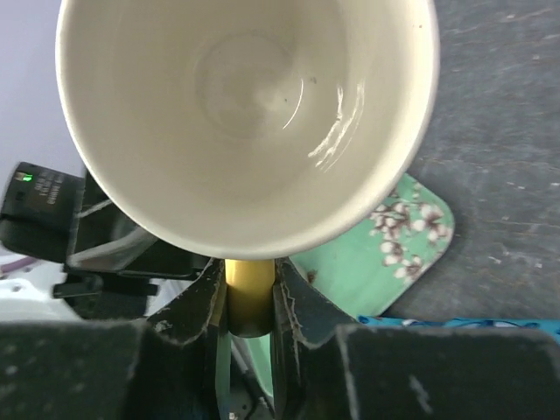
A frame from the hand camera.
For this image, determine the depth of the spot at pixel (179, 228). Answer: 8.6 cm
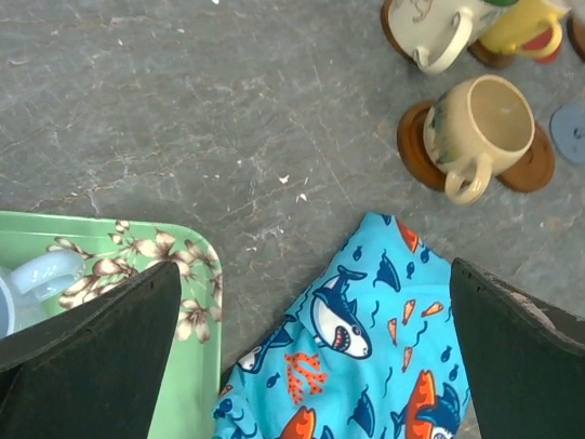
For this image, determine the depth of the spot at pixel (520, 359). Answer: 9.4 cm
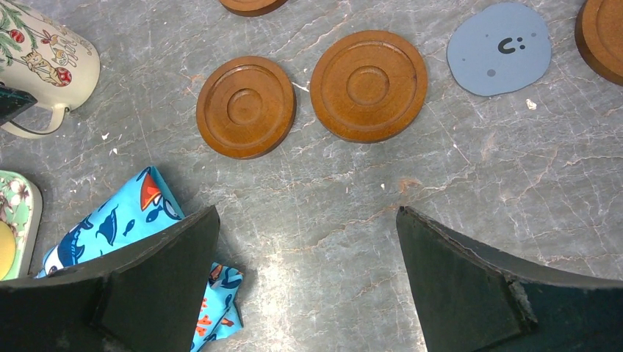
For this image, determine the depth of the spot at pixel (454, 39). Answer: 29.2 cm
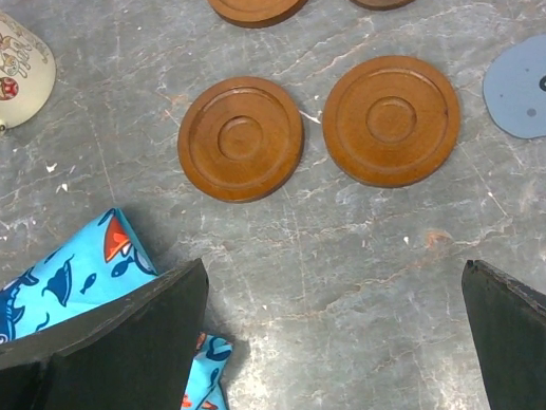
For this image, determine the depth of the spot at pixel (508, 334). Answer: 10.2 cm
